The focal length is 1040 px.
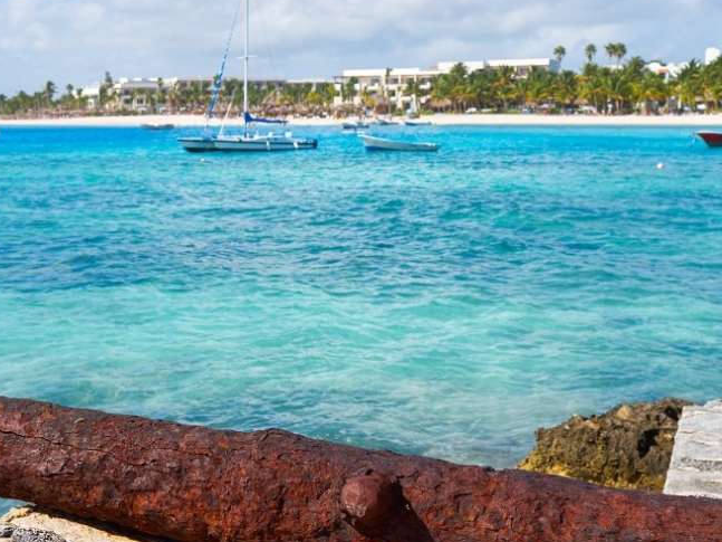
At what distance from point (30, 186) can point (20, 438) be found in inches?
2020

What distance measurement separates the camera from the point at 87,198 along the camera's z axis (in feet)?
145

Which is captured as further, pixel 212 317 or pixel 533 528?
pixel 212 317

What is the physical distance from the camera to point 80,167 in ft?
231

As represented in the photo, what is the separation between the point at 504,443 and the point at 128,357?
611cm

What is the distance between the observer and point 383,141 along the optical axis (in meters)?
79.3

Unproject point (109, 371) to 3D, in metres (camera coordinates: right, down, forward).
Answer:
(-3.34, 1.33, 13.65)

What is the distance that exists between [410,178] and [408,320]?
3873 cm

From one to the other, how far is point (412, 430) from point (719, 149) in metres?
76.7

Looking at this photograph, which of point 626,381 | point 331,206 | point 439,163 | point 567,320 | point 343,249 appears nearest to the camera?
point 626,381

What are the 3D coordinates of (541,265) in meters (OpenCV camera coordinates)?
(3.96, -0.15, 23.45)

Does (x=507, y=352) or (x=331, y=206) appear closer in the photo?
(x=507, y=352)

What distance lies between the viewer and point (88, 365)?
1393 cm

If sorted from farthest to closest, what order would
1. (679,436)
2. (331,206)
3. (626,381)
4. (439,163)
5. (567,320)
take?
1. (439,163)
2. (331,206)
3. (567,320)
4. (626,381)
5. (679,436)

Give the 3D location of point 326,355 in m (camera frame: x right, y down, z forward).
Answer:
(-0.51, 1.18, 14.67)

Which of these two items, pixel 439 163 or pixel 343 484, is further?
pixel 439 163

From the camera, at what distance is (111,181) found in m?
55.4

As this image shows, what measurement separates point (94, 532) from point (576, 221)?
99.2 ft

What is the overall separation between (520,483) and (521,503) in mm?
70

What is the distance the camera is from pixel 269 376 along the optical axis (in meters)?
13.5

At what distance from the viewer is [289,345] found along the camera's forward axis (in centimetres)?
1538

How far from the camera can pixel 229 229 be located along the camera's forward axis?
32.6 m

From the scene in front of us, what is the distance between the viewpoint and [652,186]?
47659 millimetres
